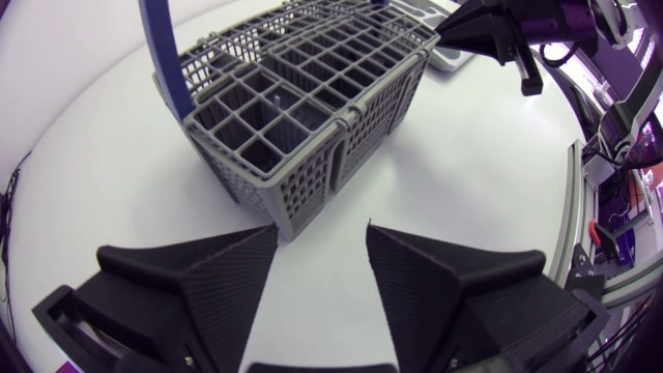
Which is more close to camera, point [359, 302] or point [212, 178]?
point [359, 302]
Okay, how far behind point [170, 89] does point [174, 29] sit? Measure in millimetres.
338
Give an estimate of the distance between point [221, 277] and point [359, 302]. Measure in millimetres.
157
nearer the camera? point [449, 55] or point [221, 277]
point [221, 277]
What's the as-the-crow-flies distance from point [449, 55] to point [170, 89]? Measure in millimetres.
450
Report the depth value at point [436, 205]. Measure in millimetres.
222
